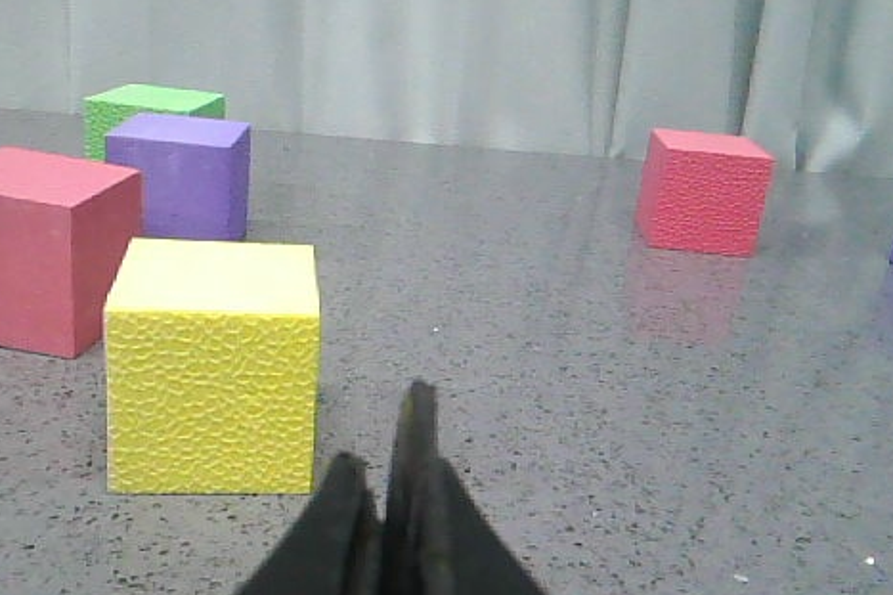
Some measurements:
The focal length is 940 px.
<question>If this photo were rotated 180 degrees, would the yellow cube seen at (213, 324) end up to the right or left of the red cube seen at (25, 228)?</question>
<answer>Left</answer>
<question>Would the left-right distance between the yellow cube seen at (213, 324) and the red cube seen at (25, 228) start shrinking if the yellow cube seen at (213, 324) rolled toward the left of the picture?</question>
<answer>Yes</answer>
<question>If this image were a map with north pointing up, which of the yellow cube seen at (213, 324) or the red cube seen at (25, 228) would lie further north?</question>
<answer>The red cube</answer>
